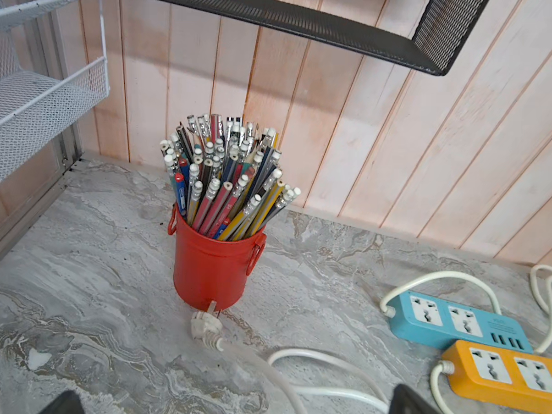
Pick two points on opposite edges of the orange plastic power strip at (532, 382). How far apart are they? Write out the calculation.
True span ≈ 5.8 cm
Edge pixels: (526, 410), (538, 356)
Apparent span = √((538 − 526)² + (410 − 356)²) = 55 px
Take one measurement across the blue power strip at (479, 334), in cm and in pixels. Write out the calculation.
True span ≈ 16.3 cm
Edge pixels: (395, 311), (532, 349)
Apparent span = √((532 − 395)² + (349 − 311)²) = 142 px
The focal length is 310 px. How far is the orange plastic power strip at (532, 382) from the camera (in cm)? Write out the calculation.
Distance from the camera = focal length × true span / apparent span = 310 × 5.8 / 55 = 32.7 cm
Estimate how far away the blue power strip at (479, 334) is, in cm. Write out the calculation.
Distance from the camera = focal length × true span / apparent span = 310 × 16.3 / 142 = 35.6 cm
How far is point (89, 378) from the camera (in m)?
0.292
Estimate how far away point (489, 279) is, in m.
0.480
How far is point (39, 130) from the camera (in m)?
0.289
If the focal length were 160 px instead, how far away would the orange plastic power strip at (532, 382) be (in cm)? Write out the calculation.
Distance from the camera = focal length × true span / apparent span = 160 × 5.8 / 55 = 16.9 cm
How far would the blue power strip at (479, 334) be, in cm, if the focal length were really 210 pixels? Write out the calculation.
Distance from the camera = focal length × true span / apparent span = 210 × 16.3 / 142 = 24.1 cm
